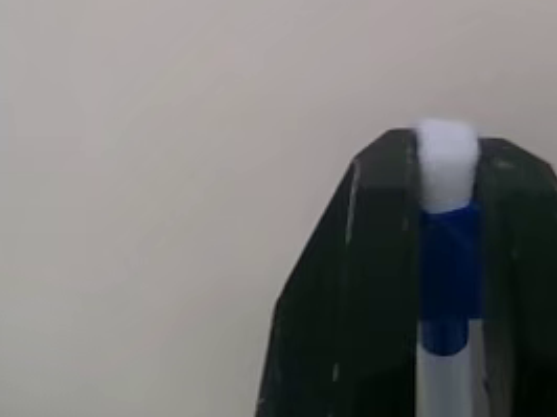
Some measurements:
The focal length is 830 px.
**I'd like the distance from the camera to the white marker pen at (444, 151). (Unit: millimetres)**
Estimated at 113 millimetres.

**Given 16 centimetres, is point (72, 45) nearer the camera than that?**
No

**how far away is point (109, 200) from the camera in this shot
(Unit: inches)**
Roughly 8.0 inches from the viewpoint.

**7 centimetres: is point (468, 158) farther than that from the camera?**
Yes

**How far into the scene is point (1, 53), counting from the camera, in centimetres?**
Roughly 19.8 centimetres.

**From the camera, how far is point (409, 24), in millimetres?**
203 millimetres.

